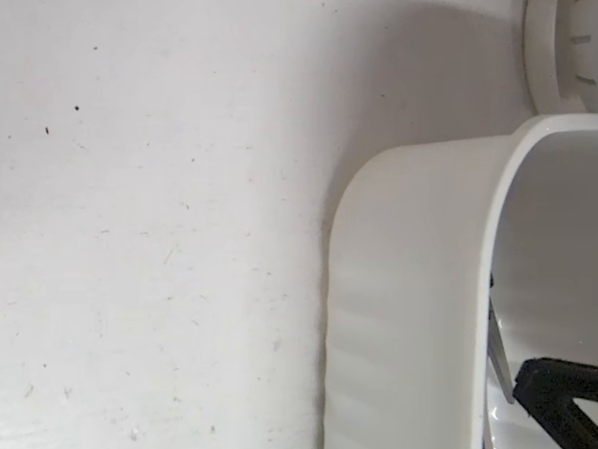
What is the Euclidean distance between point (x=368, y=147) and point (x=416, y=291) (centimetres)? About 7.8 cm.
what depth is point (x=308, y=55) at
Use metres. Estimated at 0.251 m.
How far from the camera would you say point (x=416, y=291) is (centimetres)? I'd say 22.8 cm.
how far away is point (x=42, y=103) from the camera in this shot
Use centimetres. Roughly 16.1 cm.
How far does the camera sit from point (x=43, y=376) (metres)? 0.169 m.
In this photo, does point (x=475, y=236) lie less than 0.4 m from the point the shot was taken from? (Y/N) Y
